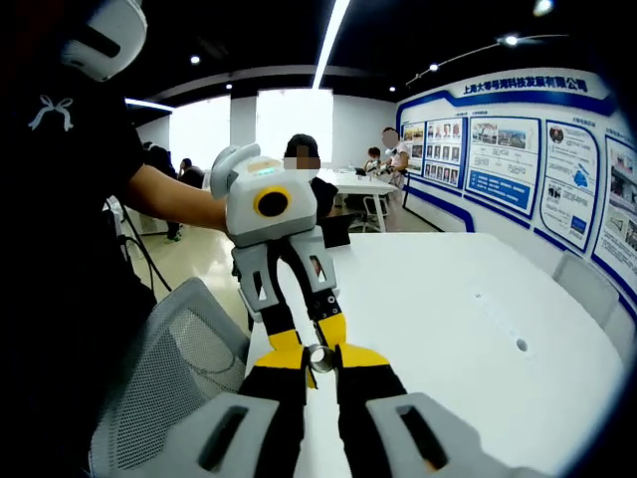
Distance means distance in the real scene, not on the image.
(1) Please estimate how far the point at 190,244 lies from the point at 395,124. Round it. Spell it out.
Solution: Four hundred ninety-one centimetres
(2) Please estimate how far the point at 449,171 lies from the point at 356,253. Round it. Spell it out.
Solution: Two hundred ninety-two centimetres
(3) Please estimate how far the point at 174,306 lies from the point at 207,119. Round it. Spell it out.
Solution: Five hundred twenty-six centimetres
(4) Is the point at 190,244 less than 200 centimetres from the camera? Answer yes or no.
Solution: No
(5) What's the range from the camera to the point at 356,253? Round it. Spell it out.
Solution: Seventy-one centimetres
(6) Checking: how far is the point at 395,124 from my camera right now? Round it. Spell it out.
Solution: Four hundred nineteen centimetres
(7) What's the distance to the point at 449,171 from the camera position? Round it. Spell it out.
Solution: Two hundred sixty-six centimetres
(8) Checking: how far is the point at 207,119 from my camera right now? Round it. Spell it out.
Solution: Three hundred seventy-two centimetres
